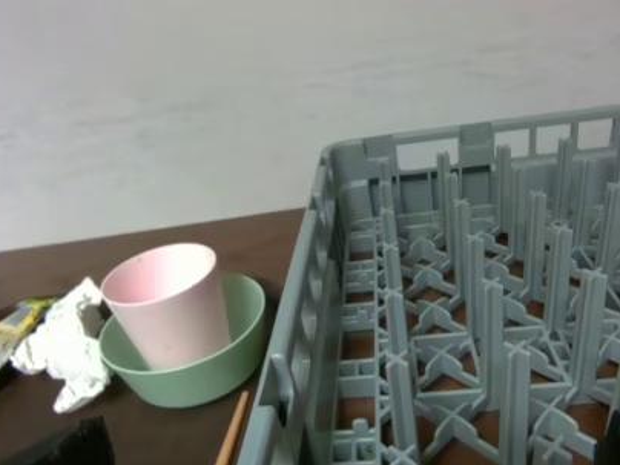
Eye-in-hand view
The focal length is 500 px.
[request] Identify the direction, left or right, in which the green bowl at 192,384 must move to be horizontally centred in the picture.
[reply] right
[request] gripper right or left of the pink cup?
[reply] right
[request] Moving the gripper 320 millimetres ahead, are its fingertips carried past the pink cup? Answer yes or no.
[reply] yes
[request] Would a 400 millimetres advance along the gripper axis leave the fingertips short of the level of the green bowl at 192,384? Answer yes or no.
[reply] no
